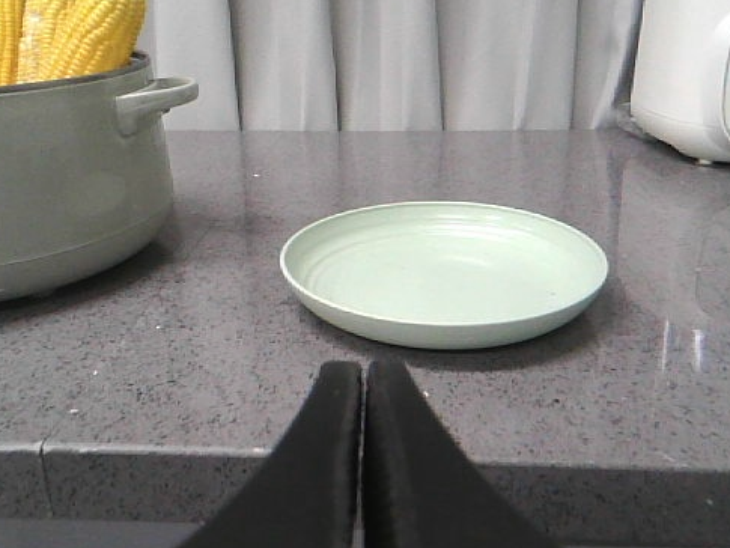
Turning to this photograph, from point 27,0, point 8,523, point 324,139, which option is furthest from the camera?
point 324,139

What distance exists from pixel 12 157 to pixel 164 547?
0.222 m

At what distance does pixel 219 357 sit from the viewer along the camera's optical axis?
1.322 feet

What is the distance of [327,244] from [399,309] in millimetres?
91

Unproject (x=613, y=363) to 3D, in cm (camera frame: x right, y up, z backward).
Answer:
(12.8, -4.6, -39.1)

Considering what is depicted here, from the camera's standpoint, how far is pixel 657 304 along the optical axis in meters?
0.451

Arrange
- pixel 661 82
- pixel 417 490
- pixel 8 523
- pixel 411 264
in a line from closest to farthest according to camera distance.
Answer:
pixel 417 490 → pixel 8 523 → pixel 411 264 → pixel 661 82

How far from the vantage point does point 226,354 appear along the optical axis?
0.406m

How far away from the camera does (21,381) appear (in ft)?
1.266

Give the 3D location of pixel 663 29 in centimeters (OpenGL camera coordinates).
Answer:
(29.2, 24.0, -72.5)

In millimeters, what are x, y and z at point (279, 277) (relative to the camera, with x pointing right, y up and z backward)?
(-57, -3, -498)

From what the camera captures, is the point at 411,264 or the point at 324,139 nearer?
the point at 411,264

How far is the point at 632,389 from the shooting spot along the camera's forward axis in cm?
36.9

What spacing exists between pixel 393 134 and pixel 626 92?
0.896 feet

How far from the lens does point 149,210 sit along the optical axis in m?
0.496

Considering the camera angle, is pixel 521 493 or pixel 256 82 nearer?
pixel 521 493

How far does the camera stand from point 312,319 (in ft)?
1.442

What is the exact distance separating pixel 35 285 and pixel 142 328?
7.1cm

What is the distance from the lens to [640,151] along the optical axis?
0.790 meters

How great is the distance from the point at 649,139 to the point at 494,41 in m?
0.209

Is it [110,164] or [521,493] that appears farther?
[110,164]

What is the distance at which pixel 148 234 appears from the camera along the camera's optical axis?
1.647ft

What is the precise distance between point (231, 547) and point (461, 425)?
0.283 meters
